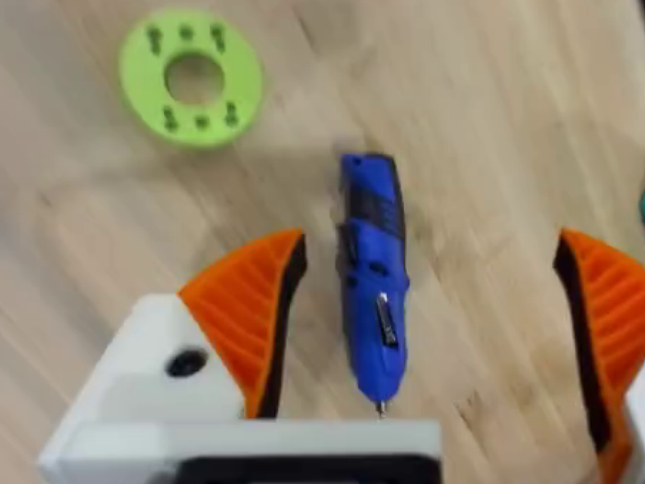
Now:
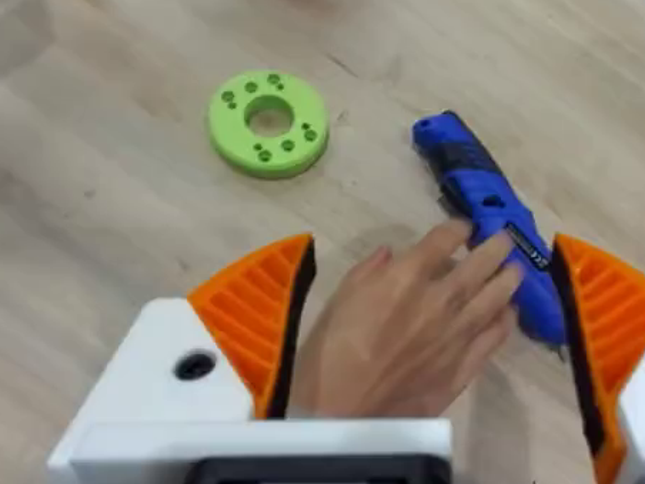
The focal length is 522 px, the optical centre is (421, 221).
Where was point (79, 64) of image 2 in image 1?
out of view
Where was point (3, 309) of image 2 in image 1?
out of view
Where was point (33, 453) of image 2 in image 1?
out of view
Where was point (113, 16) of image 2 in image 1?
out of view
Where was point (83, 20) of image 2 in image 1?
out of view
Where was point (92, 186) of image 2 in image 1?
out of view
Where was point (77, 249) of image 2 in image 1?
out of view
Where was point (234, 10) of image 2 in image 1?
out of view
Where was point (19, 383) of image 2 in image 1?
out of view
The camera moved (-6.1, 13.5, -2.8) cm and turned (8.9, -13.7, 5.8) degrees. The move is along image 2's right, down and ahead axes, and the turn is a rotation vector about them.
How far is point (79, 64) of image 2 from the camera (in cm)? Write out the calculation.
Match in image 1: out of view, so can't triangulate
Estimated depth ≈ 38.3 cm
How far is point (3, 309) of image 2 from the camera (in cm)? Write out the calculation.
Match in image 1: out of view, so can't triangulate
Estimated depth ≈ 36.8 cm
